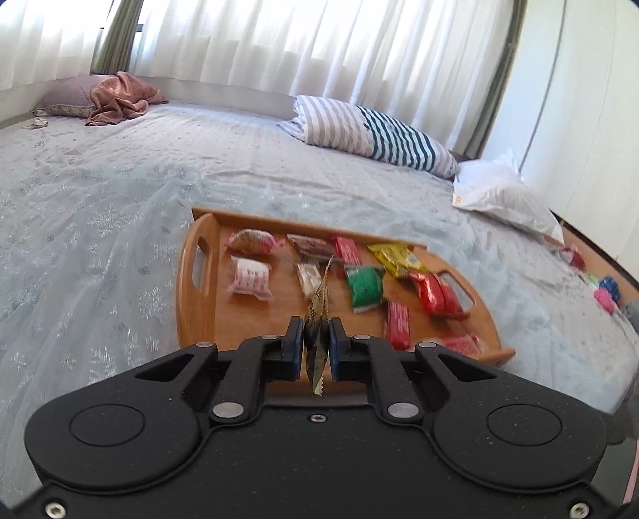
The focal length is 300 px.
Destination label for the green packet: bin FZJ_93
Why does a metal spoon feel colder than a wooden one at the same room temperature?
Metal conducts heat away from your hand faster than wood does.

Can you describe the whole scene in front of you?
A wooden tray with assorted small wrapped packets sits on a bed covered by a pale sheet with a snowflake pattern. Pillows and bedding lie toward the back, beneath windows with sheer white curtains. My black gripper is in the foreground, with a shiny packet between its jaws.

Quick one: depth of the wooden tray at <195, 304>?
around 0.23 m

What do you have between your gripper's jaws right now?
A shiny gold wrapped packet

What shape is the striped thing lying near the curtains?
Long and rounded, like a roll

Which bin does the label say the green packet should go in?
Bin FZJ_93

